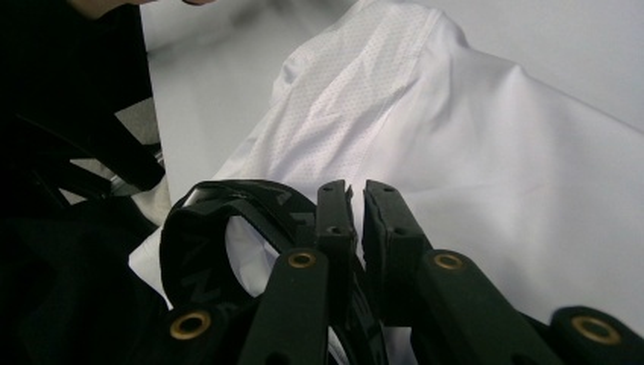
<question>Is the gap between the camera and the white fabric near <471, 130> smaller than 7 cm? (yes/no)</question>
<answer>no</answer>
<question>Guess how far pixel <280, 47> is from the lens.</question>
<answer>25.6 cm</answer>
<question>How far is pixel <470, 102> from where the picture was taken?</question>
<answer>16.5 cm</answer>
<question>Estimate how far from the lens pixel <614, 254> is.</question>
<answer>12.0 cm</answer>
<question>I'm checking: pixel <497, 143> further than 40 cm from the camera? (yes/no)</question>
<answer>no</answer>
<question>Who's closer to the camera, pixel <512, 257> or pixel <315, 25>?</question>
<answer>pixel <512, 257></answer>
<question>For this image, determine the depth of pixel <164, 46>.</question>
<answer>34.2 cm</answer>
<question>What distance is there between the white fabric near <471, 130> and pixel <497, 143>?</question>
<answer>1.4 cm</answer>
